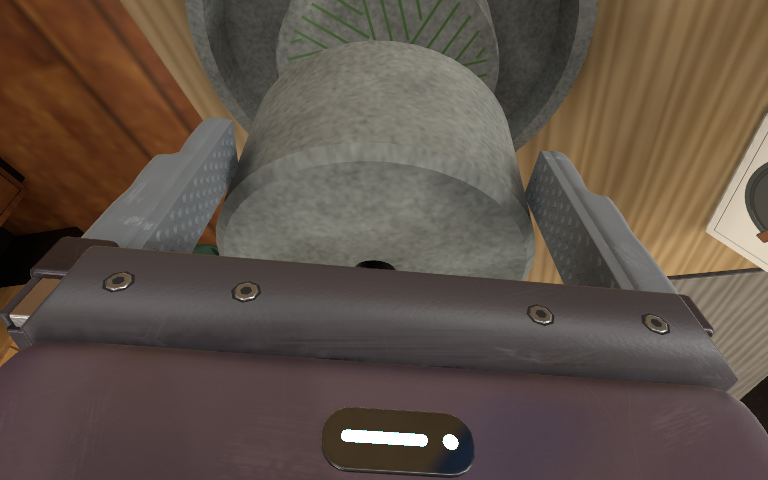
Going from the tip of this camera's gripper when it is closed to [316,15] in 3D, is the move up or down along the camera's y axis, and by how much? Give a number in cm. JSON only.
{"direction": "up", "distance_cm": 8.7}

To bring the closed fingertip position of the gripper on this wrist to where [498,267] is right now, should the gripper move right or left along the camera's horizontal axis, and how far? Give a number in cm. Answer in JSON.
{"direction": "right", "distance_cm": 4.5}

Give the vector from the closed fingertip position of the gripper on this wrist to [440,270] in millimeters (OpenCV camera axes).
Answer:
(22, 43, 14)

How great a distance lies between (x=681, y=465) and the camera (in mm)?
55

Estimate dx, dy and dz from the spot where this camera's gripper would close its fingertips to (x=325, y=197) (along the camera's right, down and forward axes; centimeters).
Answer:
(-2.1, 1.6, -1.7)

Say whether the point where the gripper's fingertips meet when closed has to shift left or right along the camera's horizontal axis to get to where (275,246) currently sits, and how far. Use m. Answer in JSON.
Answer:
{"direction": "left", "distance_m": 0.043}

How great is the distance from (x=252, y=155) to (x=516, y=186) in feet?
0.311

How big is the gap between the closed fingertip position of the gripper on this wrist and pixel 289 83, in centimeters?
5.1

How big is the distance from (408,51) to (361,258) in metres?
0.083

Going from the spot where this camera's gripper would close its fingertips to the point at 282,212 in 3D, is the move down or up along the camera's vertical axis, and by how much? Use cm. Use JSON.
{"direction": "down", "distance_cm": 2.1}

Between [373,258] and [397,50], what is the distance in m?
0.082

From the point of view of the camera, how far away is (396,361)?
0.066 meters

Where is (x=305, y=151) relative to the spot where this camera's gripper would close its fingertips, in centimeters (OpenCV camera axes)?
(-2.5, 0.3, -2.8)

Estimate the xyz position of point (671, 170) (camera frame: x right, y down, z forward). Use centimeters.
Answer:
(26.5, -6.4, 39.5)

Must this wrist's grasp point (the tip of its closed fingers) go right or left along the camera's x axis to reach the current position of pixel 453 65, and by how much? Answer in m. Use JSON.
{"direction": "right", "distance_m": 0.027}

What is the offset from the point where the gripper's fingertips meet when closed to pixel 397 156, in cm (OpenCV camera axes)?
(0.3, 0.5, -3.0)

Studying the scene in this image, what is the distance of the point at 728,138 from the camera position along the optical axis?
0.365 m

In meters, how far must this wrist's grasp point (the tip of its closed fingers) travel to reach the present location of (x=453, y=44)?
0.112

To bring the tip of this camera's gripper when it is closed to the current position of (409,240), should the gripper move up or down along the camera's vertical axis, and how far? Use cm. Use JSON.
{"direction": "down", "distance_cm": 3.1}

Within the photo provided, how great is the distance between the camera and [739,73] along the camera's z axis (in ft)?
1.046
